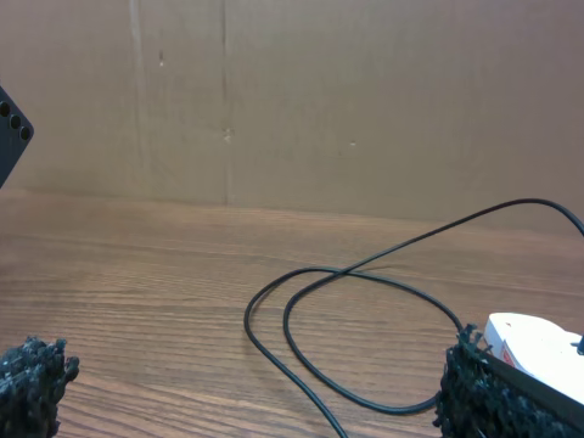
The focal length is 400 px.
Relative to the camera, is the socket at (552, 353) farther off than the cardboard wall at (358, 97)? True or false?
False.
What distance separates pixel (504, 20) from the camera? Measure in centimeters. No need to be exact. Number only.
51
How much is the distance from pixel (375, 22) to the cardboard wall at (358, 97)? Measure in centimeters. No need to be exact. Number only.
10
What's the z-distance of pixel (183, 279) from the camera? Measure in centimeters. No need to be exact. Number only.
45
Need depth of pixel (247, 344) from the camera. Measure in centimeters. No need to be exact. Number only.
36
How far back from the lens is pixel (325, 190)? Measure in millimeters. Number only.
629
